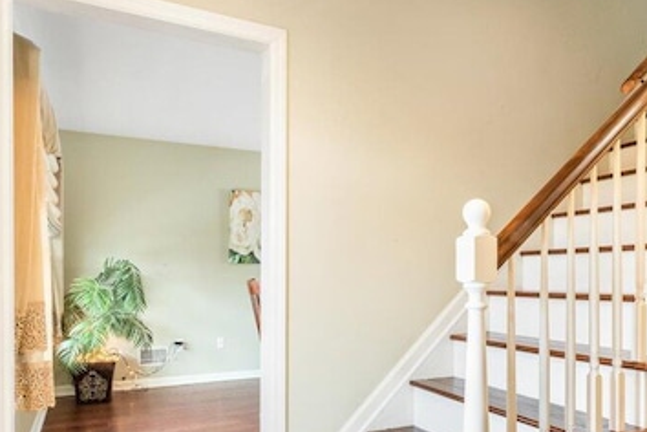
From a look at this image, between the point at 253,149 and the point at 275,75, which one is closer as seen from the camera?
the point at 275,75

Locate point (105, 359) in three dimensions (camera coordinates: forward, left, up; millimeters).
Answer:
(4450, 1946, -1303)

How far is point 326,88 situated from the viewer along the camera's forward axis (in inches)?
86.0

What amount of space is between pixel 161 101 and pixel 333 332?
9.75ft

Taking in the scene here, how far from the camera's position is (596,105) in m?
2.95

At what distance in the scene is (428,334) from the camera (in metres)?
2.27

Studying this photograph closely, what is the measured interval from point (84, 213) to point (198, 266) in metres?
1.19

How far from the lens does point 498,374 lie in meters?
1.98

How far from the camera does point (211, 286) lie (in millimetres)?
5445

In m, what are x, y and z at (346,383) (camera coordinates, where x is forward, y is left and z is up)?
(2.08, -0.10, -0.73)

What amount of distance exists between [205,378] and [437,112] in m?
4.01

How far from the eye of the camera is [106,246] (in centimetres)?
510

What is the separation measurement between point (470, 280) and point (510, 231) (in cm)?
22

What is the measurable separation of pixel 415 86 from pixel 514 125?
655mm

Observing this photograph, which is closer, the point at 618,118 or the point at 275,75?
the point at 618,118

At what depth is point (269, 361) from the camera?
199cm

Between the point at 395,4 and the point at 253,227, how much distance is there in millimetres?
3627

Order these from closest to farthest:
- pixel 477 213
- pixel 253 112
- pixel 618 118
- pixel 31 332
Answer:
pixel 477 213, pixel 618 118, pixel 31 332, pixel 253 112

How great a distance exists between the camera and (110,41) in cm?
327

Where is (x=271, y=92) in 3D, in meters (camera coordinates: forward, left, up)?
(2.10, 0.20, 0.49)

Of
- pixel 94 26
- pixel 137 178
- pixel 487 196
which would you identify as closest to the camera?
pixel 487 196

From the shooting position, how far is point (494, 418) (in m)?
1.64

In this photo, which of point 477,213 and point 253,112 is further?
point 253,112
